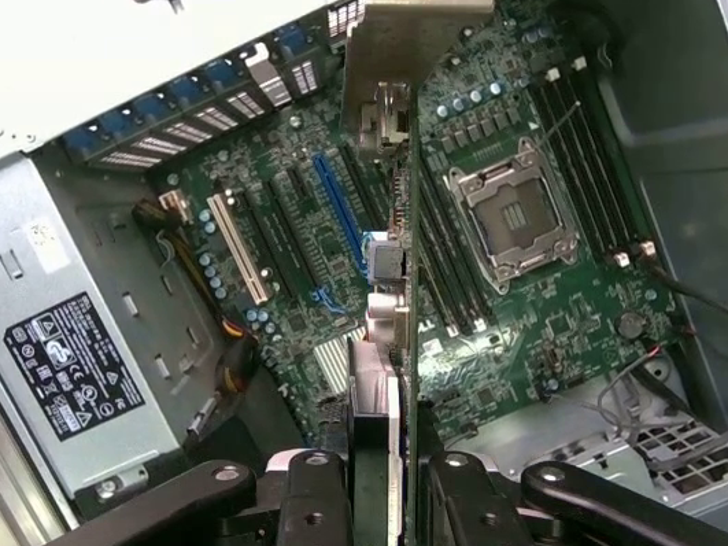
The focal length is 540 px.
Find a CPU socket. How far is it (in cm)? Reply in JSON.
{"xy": [514, 214], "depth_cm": 40.0}
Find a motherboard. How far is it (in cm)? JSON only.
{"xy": [539, 303], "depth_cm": 41.1}
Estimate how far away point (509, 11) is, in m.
0.385
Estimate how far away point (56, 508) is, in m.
0.279
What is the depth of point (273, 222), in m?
0.404
